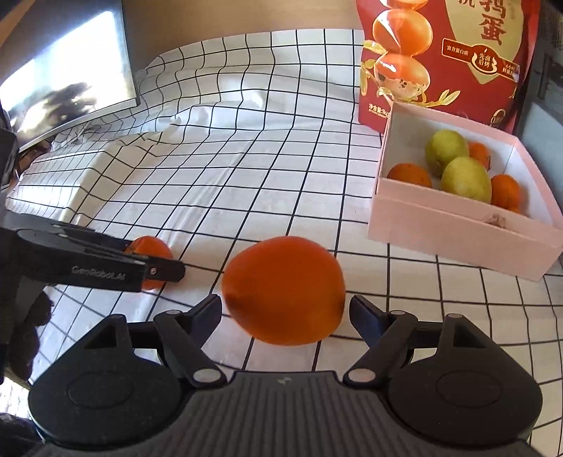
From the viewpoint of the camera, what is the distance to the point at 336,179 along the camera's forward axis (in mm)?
298

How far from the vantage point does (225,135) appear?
0.41m

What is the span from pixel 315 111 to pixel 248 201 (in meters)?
0.22

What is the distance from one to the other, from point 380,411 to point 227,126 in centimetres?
44.9

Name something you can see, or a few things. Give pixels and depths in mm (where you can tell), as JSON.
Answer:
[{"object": "monitor", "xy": [67, 70]}, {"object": "pink open box", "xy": [457, 239], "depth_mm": 189}, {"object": "red printed bag", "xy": [450, 53], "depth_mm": 220}]

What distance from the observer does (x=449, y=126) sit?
0.28 m

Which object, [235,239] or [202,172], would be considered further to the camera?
[202,172]

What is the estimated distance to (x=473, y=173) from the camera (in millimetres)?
201

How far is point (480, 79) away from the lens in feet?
0.73

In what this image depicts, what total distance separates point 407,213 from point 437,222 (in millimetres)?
27

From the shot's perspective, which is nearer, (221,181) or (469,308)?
(469,308)

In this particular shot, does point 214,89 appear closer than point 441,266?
No

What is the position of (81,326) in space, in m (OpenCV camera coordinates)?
(-0.204, 0.090, 0.193)

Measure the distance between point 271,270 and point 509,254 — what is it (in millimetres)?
213

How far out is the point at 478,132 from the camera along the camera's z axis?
0.26 m

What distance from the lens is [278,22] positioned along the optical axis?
1.119ft

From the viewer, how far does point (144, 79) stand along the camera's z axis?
1.391 feet

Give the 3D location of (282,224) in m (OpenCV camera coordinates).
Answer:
(-0.002, -0.012, 0.258)
